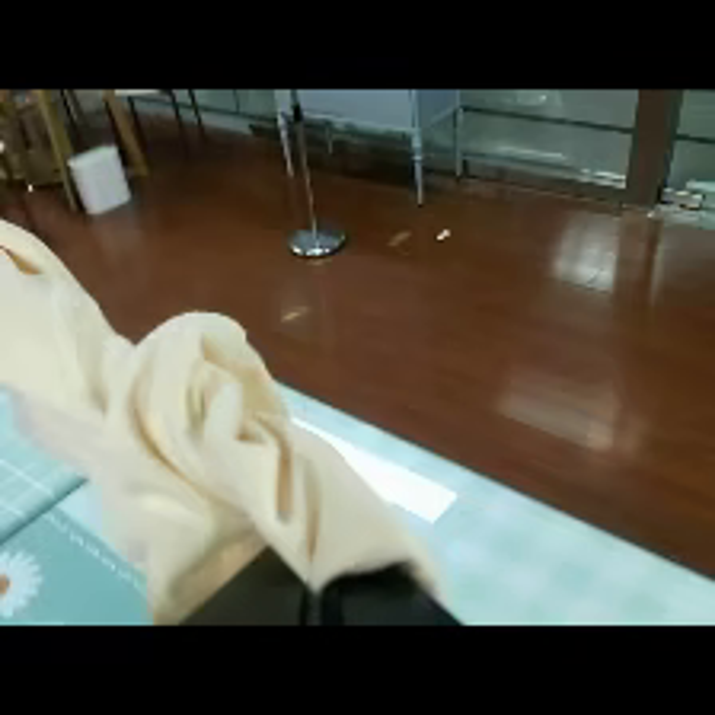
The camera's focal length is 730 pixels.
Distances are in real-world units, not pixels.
Q1. What's the straight distance from the spot at pixel <505, 505> over to the spot at pixel <470, 547>?
A1. 7.6 centimeters.

Q2. What distance is the spot at pixel <671, 595> from the camera at?
A2. 77.1 centimeters.

Q3. Tell me: the spot at pixel <365, 598> or the spot at pixel <470, 547>, which is nearer the camera?
A3. The spot at pixel <365, 598>.

Q4. depth of the spot at pixel <368, 442> relative to the spot at pixel <512, 544>, how much more
A4. 15.6 centimeters.

Q5. So how far away from us is the spot at pixel <505, 505> in this picture?
A5. 88.9 centimeters.

